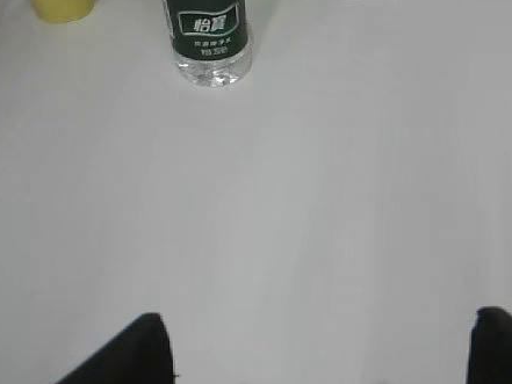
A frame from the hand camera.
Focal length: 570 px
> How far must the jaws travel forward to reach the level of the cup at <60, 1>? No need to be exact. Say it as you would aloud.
Thirty-eight centimetres
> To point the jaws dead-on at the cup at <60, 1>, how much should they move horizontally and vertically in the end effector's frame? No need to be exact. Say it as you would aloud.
Nineteen centimetres left and six centimetres up
